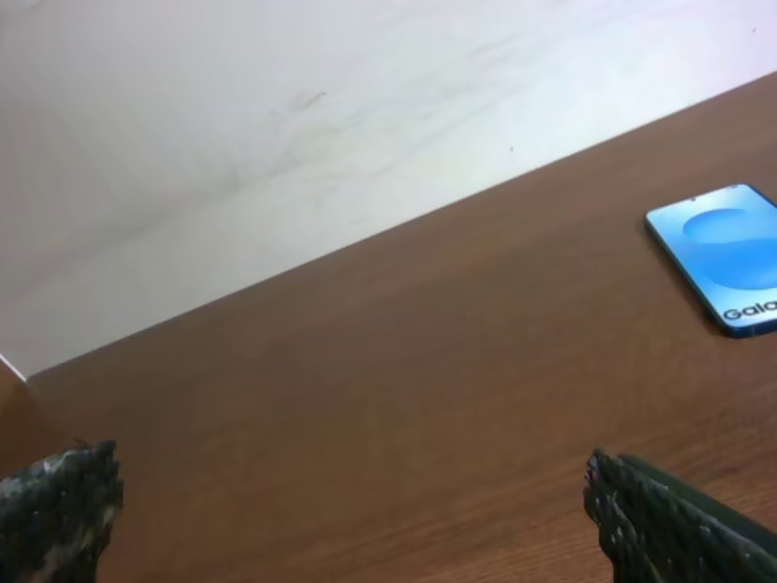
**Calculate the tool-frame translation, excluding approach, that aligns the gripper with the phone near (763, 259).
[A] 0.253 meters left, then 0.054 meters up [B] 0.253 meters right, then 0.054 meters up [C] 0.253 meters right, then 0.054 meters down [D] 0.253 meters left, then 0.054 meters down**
[C] 0.253 meters right, then 0.054 meters down

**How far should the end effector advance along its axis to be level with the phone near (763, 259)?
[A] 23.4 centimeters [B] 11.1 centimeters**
[A] 23.4 centimeters

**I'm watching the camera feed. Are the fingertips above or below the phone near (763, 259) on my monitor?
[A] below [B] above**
[A] below

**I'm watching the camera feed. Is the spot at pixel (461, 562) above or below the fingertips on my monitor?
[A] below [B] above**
[A] below

